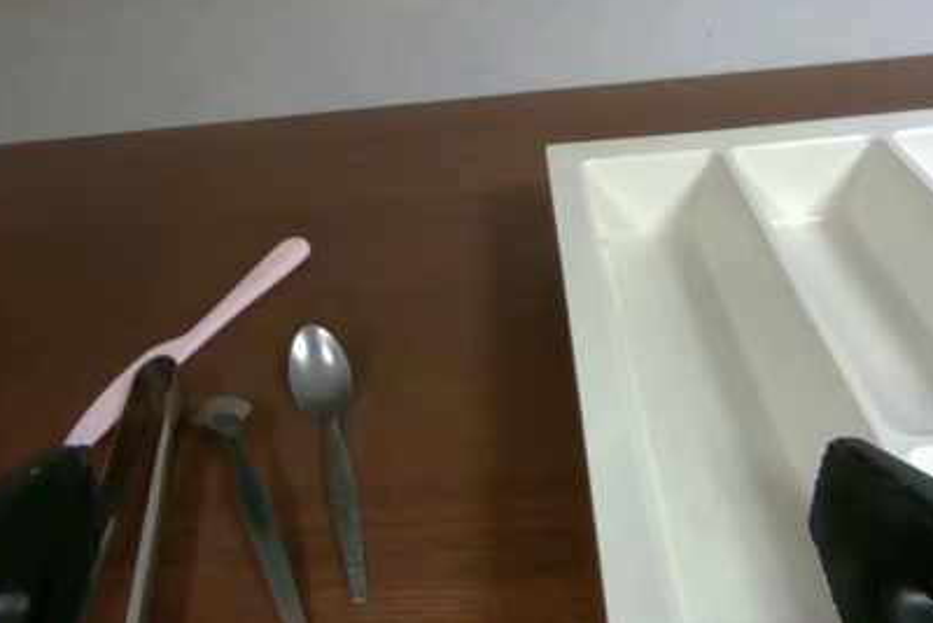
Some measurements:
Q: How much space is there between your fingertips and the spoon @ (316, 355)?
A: 24.6 centimetres
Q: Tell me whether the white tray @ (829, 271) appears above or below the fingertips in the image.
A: above
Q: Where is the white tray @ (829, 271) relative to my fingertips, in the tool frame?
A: right by 18.5 centimetres, then down by 12.1 centimetres, then forward by 26.0 centimetres
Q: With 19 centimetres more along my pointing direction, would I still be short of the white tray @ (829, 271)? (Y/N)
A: Y
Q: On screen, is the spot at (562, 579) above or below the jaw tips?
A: below
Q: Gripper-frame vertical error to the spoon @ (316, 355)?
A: down by 12.8 centimetres
